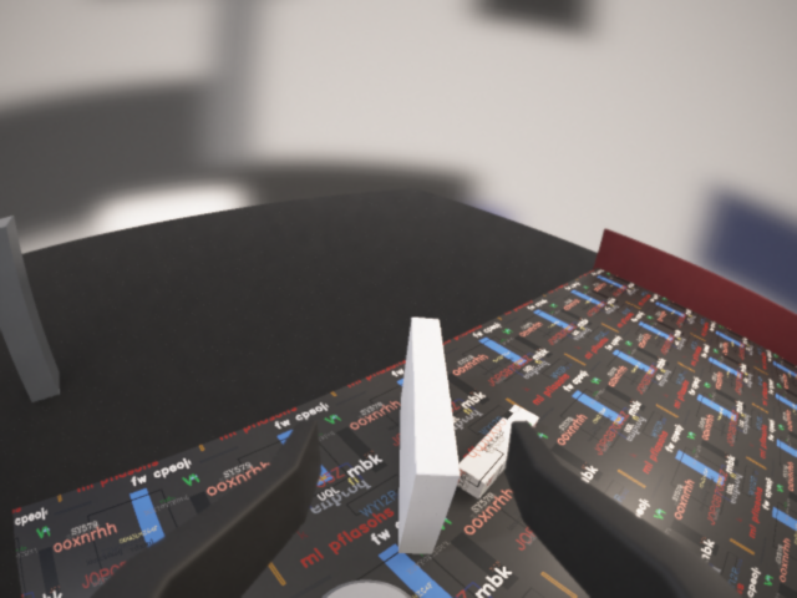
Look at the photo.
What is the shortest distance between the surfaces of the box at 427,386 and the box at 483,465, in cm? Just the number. 2.4
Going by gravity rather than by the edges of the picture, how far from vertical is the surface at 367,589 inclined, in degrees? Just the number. 89
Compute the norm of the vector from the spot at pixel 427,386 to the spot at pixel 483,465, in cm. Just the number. 11.9
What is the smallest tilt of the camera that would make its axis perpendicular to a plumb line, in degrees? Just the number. 27
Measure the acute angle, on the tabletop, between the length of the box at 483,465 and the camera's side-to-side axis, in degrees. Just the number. 49
